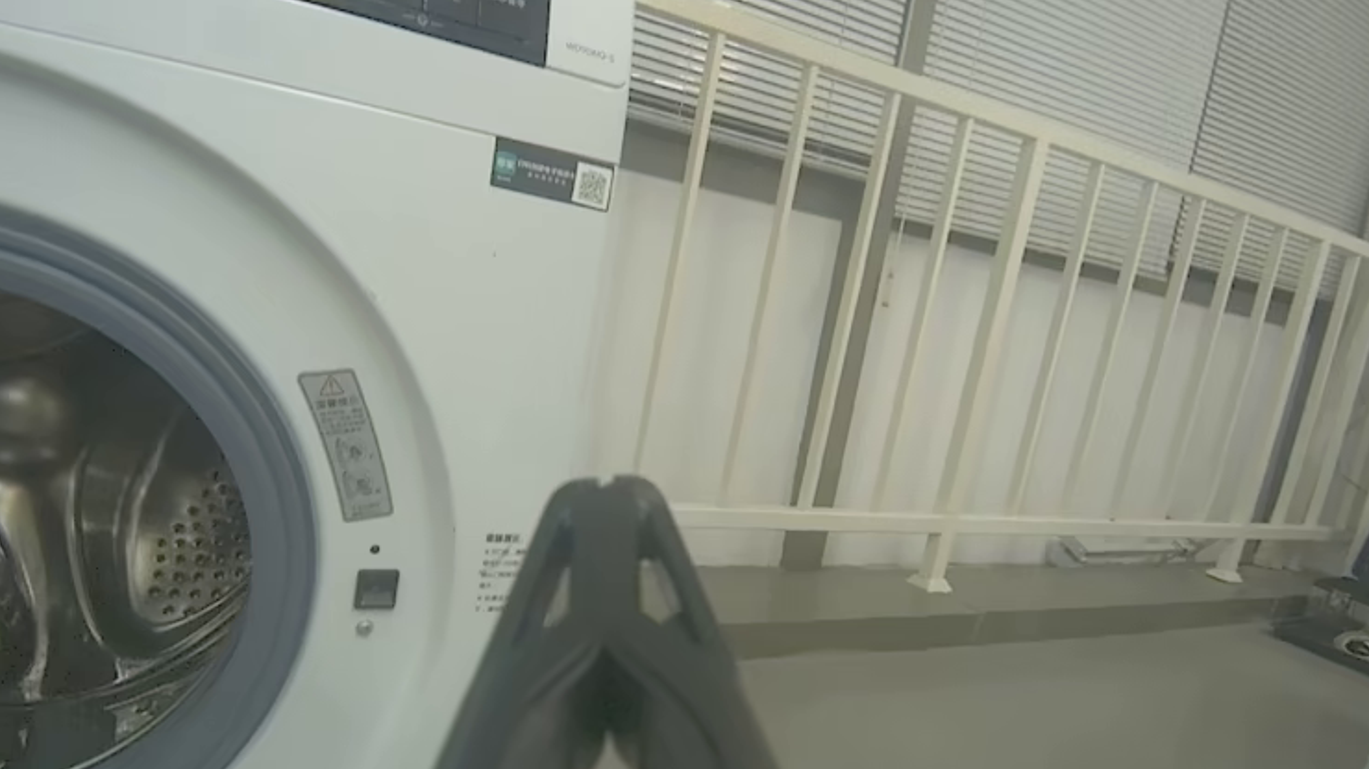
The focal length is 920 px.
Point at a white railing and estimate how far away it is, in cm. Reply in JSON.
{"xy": [1144, 418], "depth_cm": 193.0}
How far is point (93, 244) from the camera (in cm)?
37.3
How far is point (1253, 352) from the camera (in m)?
2.067
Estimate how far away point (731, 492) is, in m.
1.550
